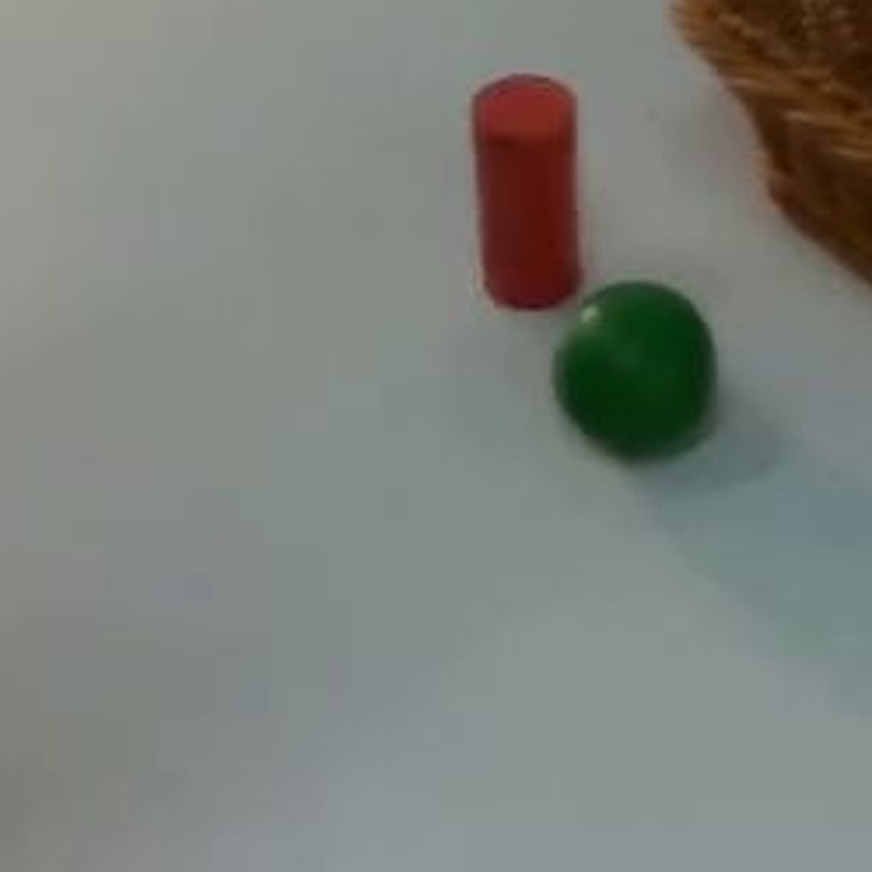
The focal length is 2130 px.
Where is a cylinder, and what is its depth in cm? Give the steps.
Location: (523, 113)
Endpoints: (524, 78), (530, 305)
Size in the image = √((530 - 524)² + (305 - 78)²) = 227 px
True size ≈ 6.3 cm
Distance = focal length · true size / size in the image = 2130 · 6.3 / 227 = 59.1 cm
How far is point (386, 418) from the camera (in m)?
0.581
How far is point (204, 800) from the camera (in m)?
0.497
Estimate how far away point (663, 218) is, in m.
0.635
